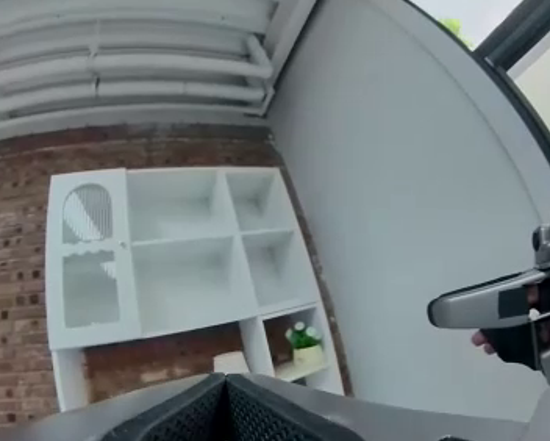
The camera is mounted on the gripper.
**Question:** Say the depth of point 46,387. [inches]
**Answer:** Approximately 21.1 inches.

**Question:** How far from point 144,266 is point 166,102? [inches]
**Answer:** Approximately 40.0 inches.

**Question:** Does point 194,88 lie farther from the camera than point 91,424? Reply YES or NO.
**Answer:** YES.

**Question:** Less than 89 inches from the camera: is that where point 166,102 is? Reply YES or NO.
**Answer:** YES.

**Question:** Kindly provide the distance between point 91,424 and point 378,343. [inches]
**Answer:** Approximately 52.1 inches.

**Question:** Find the distance between point 378,343 and the camera. [inches]
**Answer:** Approximately 43.1 inches.

